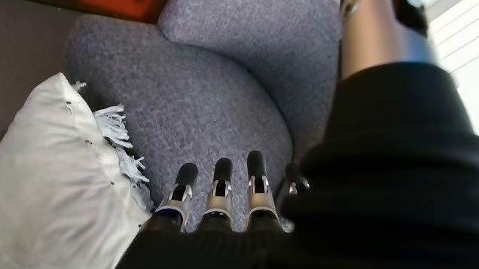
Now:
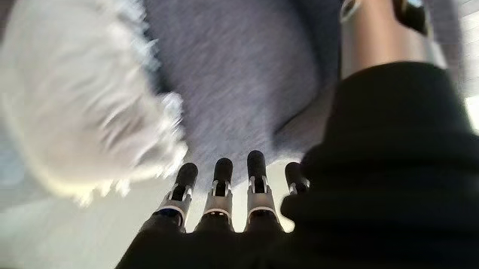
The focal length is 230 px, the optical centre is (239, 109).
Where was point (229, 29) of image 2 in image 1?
[208, 122]
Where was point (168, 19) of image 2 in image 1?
[153, 133]
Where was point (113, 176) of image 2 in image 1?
out of view
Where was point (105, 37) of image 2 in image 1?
[96, 172]
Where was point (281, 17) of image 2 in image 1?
[247, 92]
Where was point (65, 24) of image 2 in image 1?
[52, 172]
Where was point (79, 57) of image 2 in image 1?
[72, 203]
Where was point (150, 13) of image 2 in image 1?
[134, 132]
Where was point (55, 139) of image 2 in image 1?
out of view
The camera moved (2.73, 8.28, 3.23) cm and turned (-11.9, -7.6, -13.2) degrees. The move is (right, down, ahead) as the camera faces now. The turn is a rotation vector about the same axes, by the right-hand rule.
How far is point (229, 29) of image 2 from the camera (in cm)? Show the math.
In image 1: (208, 122)
Lens distortion: small
Corrected for the turn = (208, 122) rotated by (11.9, 7.6, 13.2) degrees = (242, 70)
Parallax in y = 70 - 29 = 41 px
Pixels from centre = 70 - 109 = -39 px
Depth = (focal length * move down - pixels from centre * move ahead) / parallax = (230 * 8.28 - (-39) * 3.23) / 41 = (1904.4 - (-125.97)) / 41 = 2030.37 / 41 = 49.5 cm
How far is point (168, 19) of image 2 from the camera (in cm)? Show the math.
In image 1: (153, 133)
Lens distortion: small
Corrected for the turn = (153, 133) rotated by (11.9, 7.6, 13.2) degrees = (188, 69)
Parallax in y = 69 - 19 = 50 px
Pixels from centre = 69 - 109 = -40 px
Depth = (focal length * move down - pixels from centre * move ahead) / parallax = (230 * 8.28 - (-40) * 3.23) / 50 = (1904.4 - (-129.2)) / 50 = 2033.6 / 50 = 40.7 cm
